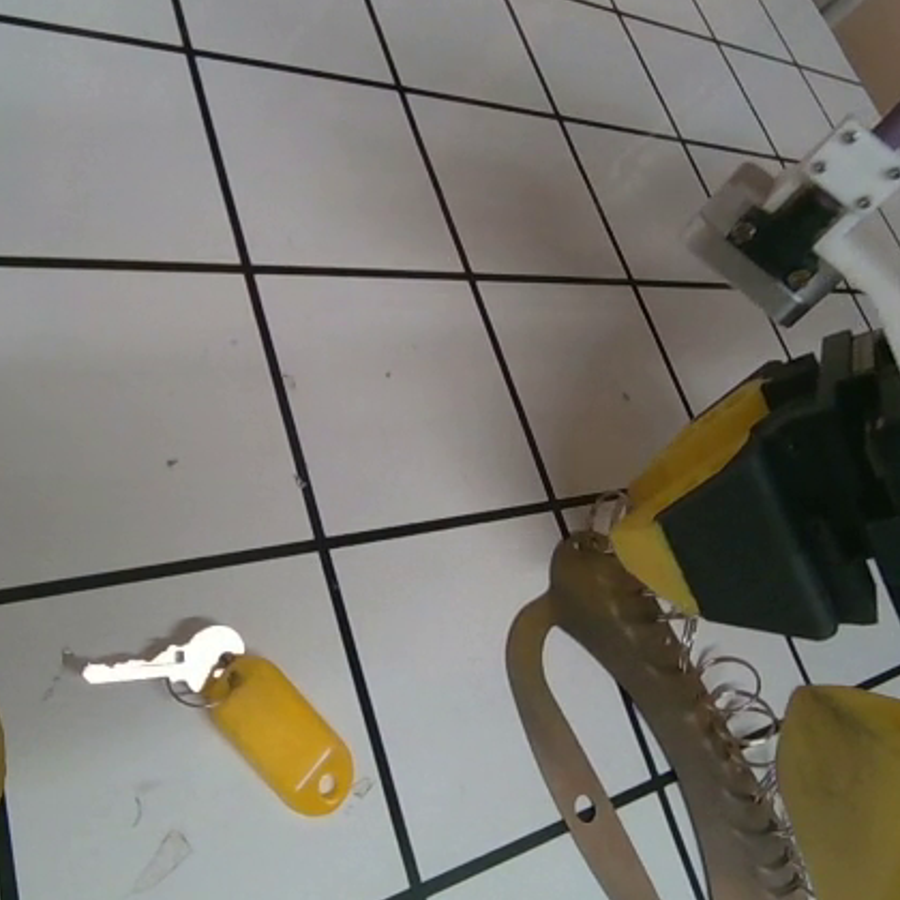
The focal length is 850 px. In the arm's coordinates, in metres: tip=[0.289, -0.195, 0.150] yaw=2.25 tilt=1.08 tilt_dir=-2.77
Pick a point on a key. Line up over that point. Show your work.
Key: pixel (189, 663)
Going straight down, the gripper lands at: (91, 827)
Offset right in the image ≈ 0.018 m
Offset up in the image ≈ 0.040 m
Image right, in the arm's axes = (cos(yaw), sin(yaw)) = (cos(2.25), sin(2.25)) = (-0.628, 0.778)
Image up, in the arm's axes = (-sin(yaw), cos(yaw)) = (-0.778, -0.628)
Move = offset right × image right + offset up × image up = 0.018 × (-0.628, 0.778) + 0.040 × (-0.778, -0.628) = (-0.042, -0.011) m
New position = tip + move = (0.289, -0.195) + (-0.042, -0.011) = (0.247, -0.206) m
Distance to move = √((-0.042)² + (-0.011)²) = 0.043 m
Lined up before the move (within 0.02 m)? 0.043 ≥ 0.02, so no
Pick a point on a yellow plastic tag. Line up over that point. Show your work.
Yellow plastic tag: pixel (264, 716)
Going straight down, the gripper lands at: (91, 827)
Offset right in the image ≈ 0.039 m
Offset up in the image ≈ 0.028 m
Image right, in the arm's axes = (cos(yaw), sin(yaw)) = (cos(2.25), sin(2.25)) = (-0.628, 0.778)
Image up, in the arm's axes = (-sin(yaw), cos(yaw)) = (-0.778, -0.628)
Move = offset right × image right + offset up × image up = 0.039 × (-0.628, 0.778) + 0.028 × (-0.778, -0.628) = (-0.046, 0.013) m
New position = tip + move = (0.289, -0.195) + (-0.046, 0.013) = (0.243, -0.182) m
Distance to move = √((-0.046)² + 0.013²) = 0.048 m
Lined up before the move (within 0.02 m)? 0.048 ≥ 0.02, so no
